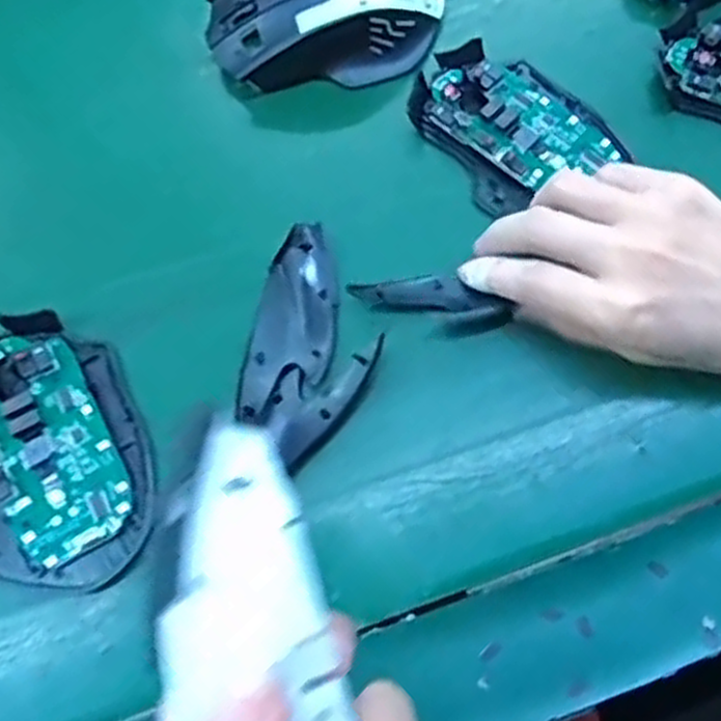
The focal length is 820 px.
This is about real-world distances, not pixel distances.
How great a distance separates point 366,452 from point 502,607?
8.2 cm

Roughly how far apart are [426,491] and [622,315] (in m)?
0.110

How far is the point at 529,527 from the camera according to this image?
1.099 ft

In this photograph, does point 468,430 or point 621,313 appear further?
point 468,430

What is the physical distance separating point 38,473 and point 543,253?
0.217 m

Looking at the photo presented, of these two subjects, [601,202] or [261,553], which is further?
[601,202]

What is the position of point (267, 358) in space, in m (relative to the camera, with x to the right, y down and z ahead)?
(-0.037, -0.001, 0.354)

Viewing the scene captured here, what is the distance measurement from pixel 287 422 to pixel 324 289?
0.059m

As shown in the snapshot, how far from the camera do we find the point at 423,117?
0.383 metres

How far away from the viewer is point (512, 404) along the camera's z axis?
346mm

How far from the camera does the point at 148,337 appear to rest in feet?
1.232

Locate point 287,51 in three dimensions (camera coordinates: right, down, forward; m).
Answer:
(-0.033, -0.146, 0.389)

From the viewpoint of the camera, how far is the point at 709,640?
306 millimetres

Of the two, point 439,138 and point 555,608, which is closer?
point 555,608

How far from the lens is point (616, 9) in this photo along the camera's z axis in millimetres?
407

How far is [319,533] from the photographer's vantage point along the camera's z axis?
1.098 feet

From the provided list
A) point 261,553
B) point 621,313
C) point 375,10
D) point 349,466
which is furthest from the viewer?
point 375,10

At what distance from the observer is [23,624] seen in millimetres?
339

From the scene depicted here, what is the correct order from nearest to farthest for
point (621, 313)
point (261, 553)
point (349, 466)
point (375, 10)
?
point (261, 553) → point (621, 313) → point (349, 466) → point (375, 10)

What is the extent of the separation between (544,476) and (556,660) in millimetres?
70

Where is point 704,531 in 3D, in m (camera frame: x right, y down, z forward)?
(0.138, 0.069, 0.318)

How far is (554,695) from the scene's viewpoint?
30.8cm

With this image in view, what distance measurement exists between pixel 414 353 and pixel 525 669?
13.3 cm
